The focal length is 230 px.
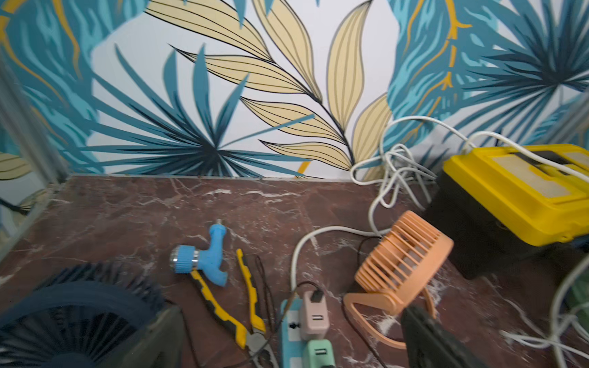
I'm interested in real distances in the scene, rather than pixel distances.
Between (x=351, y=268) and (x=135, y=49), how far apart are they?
49.4cm

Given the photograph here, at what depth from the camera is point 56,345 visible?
0.177 metres

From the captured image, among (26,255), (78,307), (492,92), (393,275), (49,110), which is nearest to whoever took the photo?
(78,307)

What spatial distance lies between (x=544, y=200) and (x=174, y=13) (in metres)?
0.596

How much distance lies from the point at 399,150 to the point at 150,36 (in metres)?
0.555

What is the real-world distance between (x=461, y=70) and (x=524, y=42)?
5.02 inches

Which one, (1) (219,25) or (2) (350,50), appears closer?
(1) (219,25)

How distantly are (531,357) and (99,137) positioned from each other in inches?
31.86

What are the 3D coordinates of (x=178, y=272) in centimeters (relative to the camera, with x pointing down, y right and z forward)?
(12.0, -16.8, 32.8)

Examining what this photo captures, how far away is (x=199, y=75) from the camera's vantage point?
1.324ft

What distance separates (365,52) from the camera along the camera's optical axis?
43.6cm

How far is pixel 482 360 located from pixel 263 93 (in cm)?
53.2

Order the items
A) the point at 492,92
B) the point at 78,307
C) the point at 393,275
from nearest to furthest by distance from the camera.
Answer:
the point at 78,307, the point at 393,275, the point at 492,92

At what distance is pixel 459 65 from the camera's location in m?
0.486

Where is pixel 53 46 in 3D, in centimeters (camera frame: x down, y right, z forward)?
(-19.6, -36.6, 34.0)

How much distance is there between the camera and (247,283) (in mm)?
336

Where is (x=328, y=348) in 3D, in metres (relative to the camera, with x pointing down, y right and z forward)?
(0.162, 0.035, 0.240)

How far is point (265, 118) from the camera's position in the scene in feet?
1.557

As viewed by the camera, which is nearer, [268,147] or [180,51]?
[180,51]

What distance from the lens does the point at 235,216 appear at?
441mm

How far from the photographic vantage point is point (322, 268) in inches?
15.47

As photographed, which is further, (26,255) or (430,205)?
(430,205)

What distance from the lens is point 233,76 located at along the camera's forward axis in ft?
1.362
